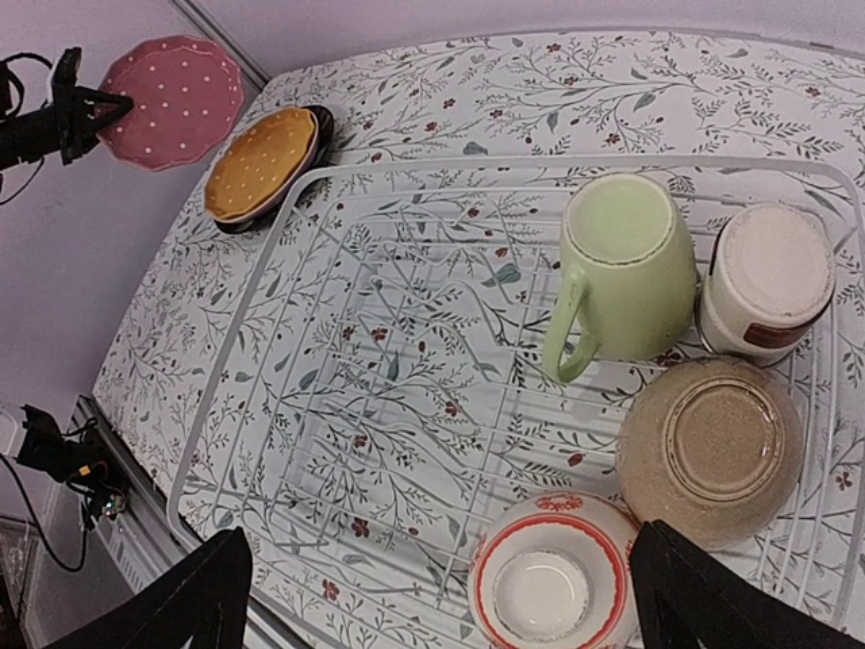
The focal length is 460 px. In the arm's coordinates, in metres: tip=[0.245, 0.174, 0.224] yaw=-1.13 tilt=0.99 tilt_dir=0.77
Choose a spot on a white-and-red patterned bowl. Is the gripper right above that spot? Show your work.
White-and-red patterned bowl: at (550, 587)
Going straight down, the gripper lands at: (564, 540)
Error right in the image ≈ -0.006 m
Error up in the image ≈ -0.023 m
Image right, in the arm's axes = (cos(yaw), sin(yaw)) = (cos(-1.13), sin(-1.13)) = (0.427, -0.904)
Image up, in the arm's axes = (-sin(yaw), cos(yaw)) = (0.904, 0.427)
Move = error right × image right + error up × image up = -0.006 × (0.427, -0.904) + (-0.023) × (0.904, 0.427) = (-0.023, -0.004) m
New position = tip + move = (0.245, 0.174) + (-0.023, -0.004) = (0.222, 0.170) m
Distance to move = √((-0.023)² + (-0.004)²) = 0.023 m
Lined up (within 0.02 m)? 0.023 ≥ 0.02, so no
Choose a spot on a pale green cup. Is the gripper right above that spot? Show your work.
Pale green cup: at (629, 267)
Going straight down, the gripper lands at: (564, 540)
Error right in the image ≈ 0.054 m
Error up in the image ≈ 0.115 m
Image right, in the arm's axes = (cos(yaw), sin(yaw)) = (cos(-1.13), sin(-1.13)) = (0.427, -0.904)
Image up, in the arm's axes = (-sin(yaw), cos(yaw)) = (0.904, 0.427)
Move = error right × image right + error up × image up = 0.054 × (0.427, -0.904) + 0.115 × (0.904, 0.427) = (0.127, 0.000) m
New position = tip + move = (0.245, 0.174) + (0.127, 0.000) = (0.372, 0.174) m
Distance to move = √(0.127² + 0.000²) = 0.127 m
Lined up (within 0.02 m)? 0.127 ≥ 0.02, so no
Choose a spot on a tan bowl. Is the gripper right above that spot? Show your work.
Tan bowl: at (710, 445)
Going straight down, the gripper lands at: (564, 540)
Error right in the image ≈ 0.077 m
Error up in the image ≈ 0.034 m
Image right, in the arm's axes = (cos(yaw), sin(yaw)) = (cos(-1.13), sin(-1.13)) = (0.427, -0.904)
Image up, in the arm's axes = (-sin(yaw), cos(yaw)) = (0.904, 0.427)
Move = error right × image right + error up × image up = 0.077 × (0.427, -0.904) + 0.034 × (0.904, 0.427) = (0.064, -0.055) m
New position = tip + move = (0.245, 0.174) + (0.064, -0.055) = (0.309, 0.119) m
Distance to move = √(0.064² + (-0.055)²) = 0.084 m
Lined up (within 0.02 m)? 0.084 ≥ 0.02, so no
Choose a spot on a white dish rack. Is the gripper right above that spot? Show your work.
White dish rack: at (403, 415)
Going straight down, the gripper lands at: (564, 540)
Error right in the image ≈ -0.137 m
Error up in the image ≈ 0.104 m
Image right, in the arm's axes = (cos(yaw), sin(yaw)) = (cos(-1.13), sin(-1.13)) = (0.427, -0.904)
Image up, in the arm's axes = (-sin(yaw), cos(yaw)) = (0.904, 0.427)
Move = error right × image right + error up × image up = -0.137 × (0.427, -0.904) + 0.104 × (0.904, 0.427) = (0.036, 0.168) m
New position = tip + move = (0.245, 0.174) + (0.036, 0.168) = (0.281, 0.342) m
Distance to move = √(0.036² + 0.168²) = 0.172 m
Lined up (within 0.02 m)? 0.172 ≥ 0.02, so no
